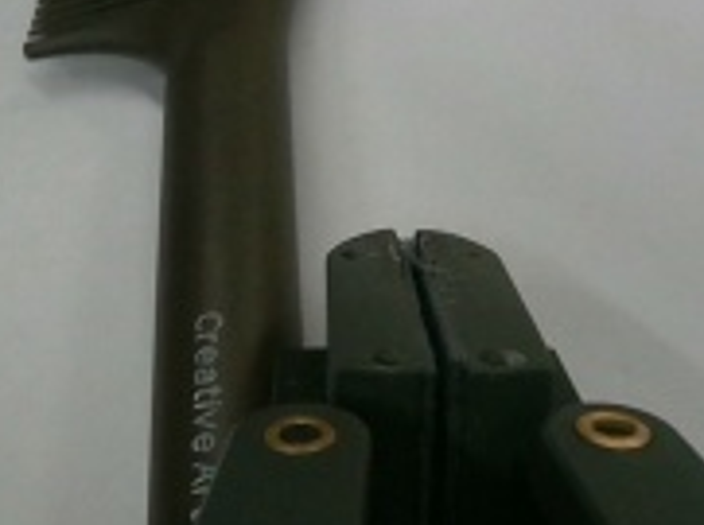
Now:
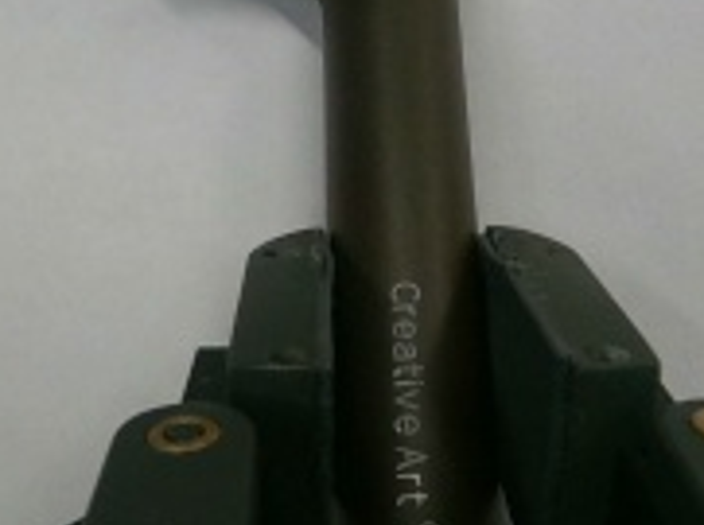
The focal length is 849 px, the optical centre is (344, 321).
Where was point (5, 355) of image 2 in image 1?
out of view
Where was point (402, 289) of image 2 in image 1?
[206, 320]
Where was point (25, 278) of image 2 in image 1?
out of view
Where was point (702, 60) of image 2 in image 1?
[523, 104]
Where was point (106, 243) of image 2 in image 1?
out of view
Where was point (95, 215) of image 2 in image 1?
out of view
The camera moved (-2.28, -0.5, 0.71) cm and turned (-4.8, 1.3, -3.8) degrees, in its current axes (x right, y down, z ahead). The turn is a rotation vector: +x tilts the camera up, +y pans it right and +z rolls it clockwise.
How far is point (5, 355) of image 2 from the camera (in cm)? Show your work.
Match in image 1: out of view, so can't triangulate
Depth ≈ 11.6 cm
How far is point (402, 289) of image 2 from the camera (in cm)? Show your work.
Match in image 1: (206, 320)
Lens distortion: small
With the camera's turn undone = (206, 320) rotated by (4.8, -1.3, 3.8) degrees = (188, 239)
Shift in x = 188 − 402 = -214 px
Pixels from centre = 188 − 344 = -156 px
Depth = (focal length × move right − pixels from centre × move ahead) / shift = (849 × (-2.28) − (-156) × 0.71) / (-214) = (-1935.72 − (-110.76)) / (-214) = -1824.96 / (-214) = 8.5 cm
